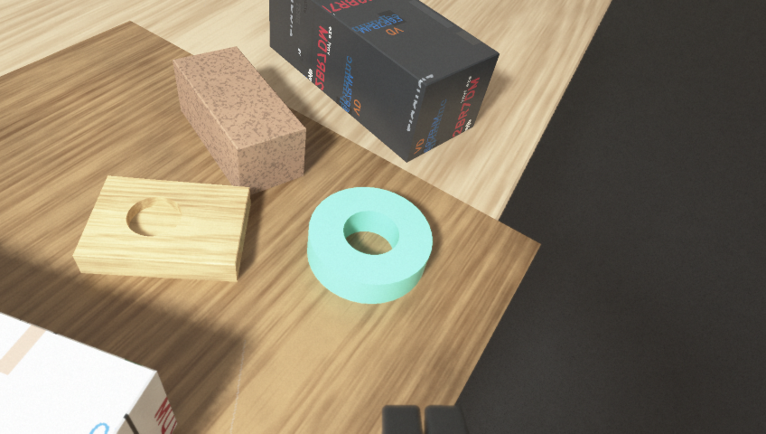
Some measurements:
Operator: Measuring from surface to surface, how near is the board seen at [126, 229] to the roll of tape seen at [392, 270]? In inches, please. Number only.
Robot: 1.4
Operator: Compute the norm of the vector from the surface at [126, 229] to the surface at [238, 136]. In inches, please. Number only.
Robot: 3.1
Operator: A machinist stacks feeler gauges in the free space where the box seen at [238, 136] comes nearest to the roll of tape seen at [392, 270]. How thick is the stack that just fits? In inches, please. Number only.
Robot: 1.4
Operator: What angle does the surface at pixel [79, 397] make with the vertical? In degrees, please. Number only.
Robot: 90
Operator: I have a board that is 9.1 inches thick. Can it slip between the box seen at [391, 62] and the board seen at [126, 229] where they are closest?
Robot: no
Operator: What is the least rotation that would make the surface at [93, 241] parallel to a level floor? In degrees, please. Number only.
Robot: 0
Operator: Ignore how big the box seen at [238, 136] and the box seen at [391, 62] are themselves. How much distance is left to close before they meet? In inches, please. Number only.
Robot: 2.2
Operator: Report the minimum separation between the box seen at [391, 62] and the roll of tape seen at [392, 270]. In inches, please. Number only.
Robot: 2.0
